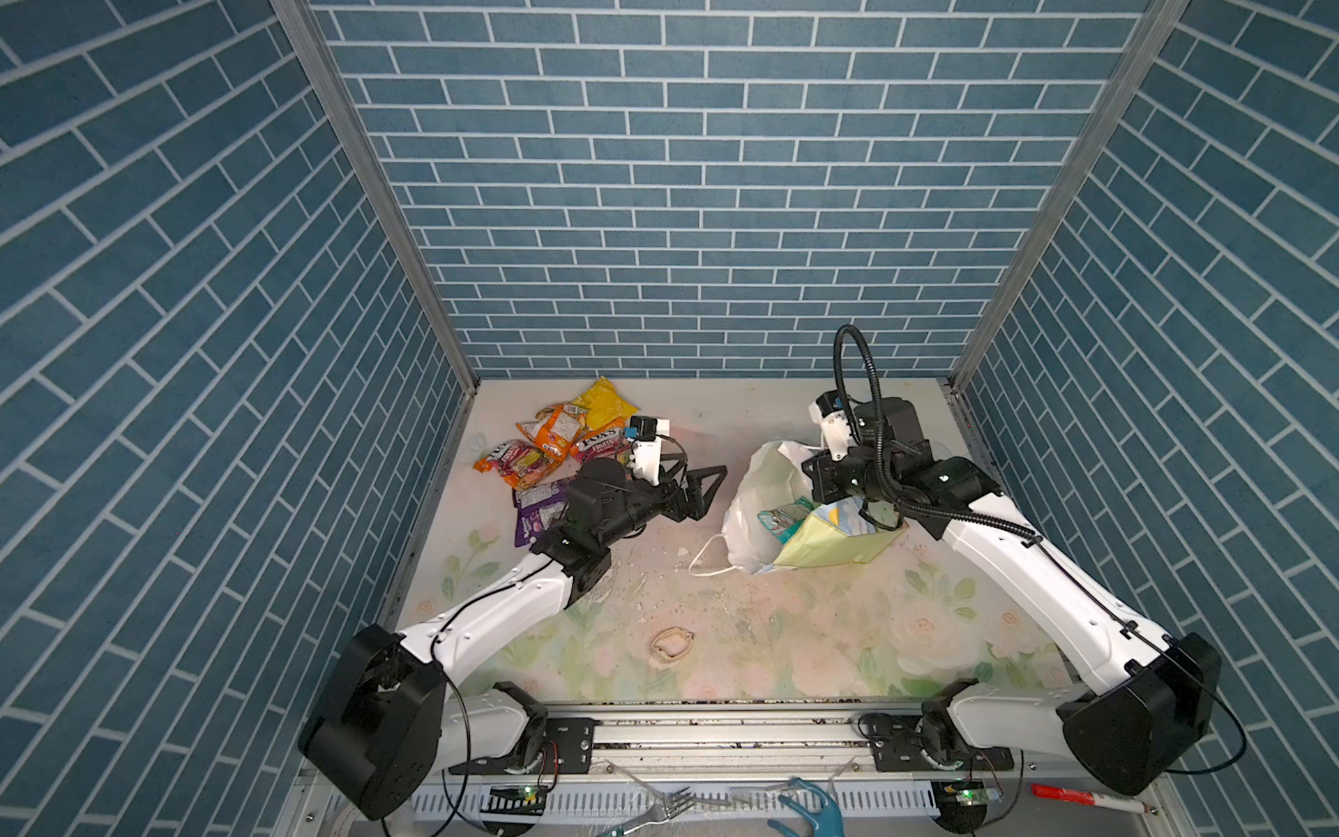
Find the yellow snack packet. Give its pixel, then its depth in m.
(604, 405), 1.157 m
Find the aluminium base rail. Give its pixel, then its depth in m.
(664, 739), 0.769 m
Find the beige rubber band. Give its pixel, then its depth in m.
(660, 657), 0.820 m
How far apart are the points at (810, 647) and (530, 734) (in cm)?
44.8
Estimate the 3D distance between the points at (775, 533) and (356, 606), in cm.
72.0
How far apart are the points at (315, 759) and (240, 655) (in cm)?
33.3
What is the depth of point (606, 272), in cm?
106.5
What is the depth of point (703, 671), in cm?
82.6
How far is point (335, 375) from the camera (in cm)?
81.4
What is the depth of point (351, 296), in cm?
85.8
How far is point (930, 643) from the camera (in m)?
0.856
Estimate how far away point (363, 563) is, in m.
0.880
